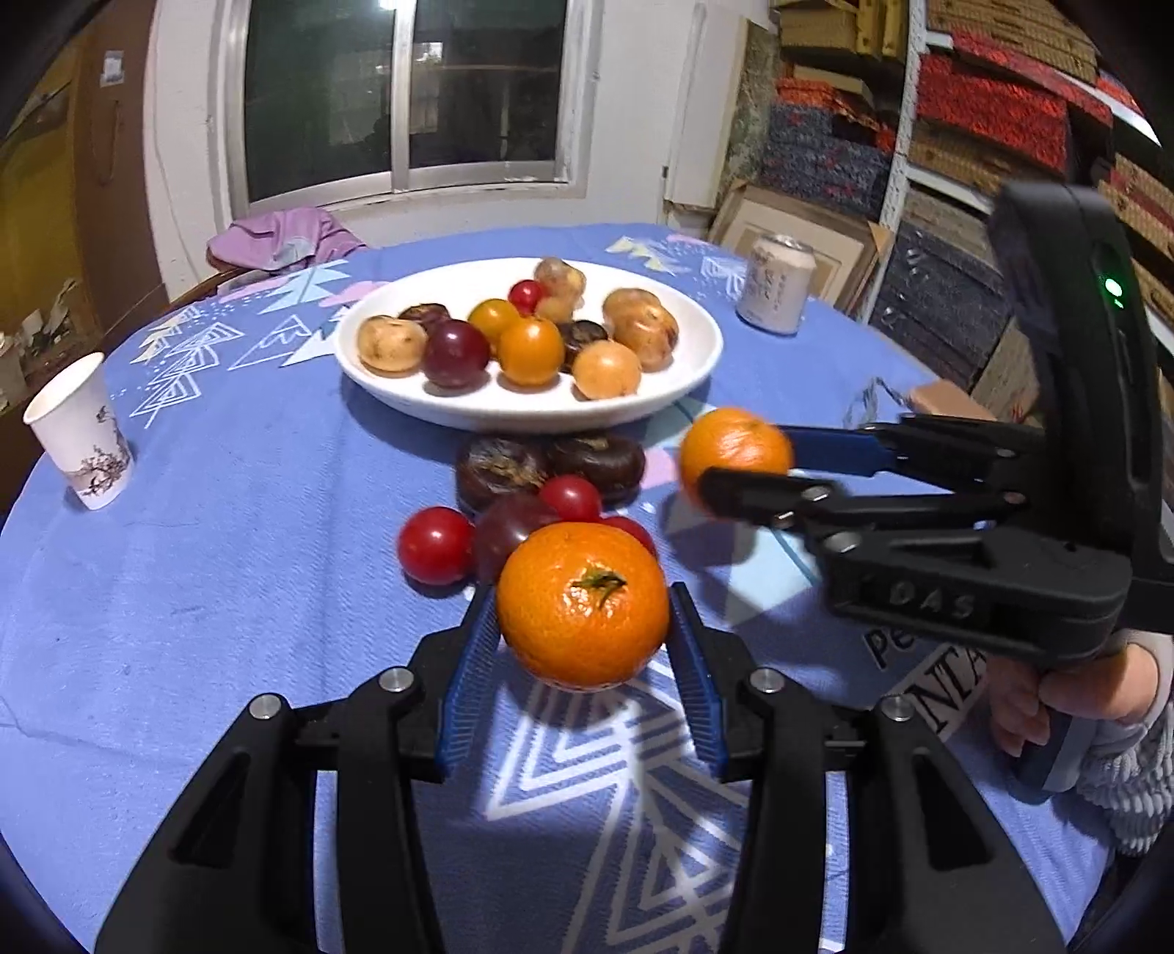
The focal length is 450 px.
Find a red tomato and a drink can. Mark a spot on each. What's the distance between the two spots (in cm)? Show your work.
Red tomato: pixel (434, 548), depth ≈ 15.3 cm
Drink can: pixel (780, 266), depth ≈ 33.8 cm
Gap in the image plane ≈ 31.4 cm
Depth gap = 33.8 - 15.3 = 18.5 cm
Distance = √(gap in the image plane² + depth gap²) = √(31.4² + 18.5²) = 36.4 cm
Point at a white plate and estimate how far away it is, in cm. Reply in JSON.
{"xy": [499, 409], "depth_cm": 18.9}
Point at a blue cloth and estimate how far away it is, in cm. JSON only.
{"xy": [242, 571], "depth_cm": 15.7}
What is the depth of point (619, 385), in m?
0.236
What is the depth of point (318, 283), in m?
0.406
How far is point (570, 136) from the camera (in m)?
1.167
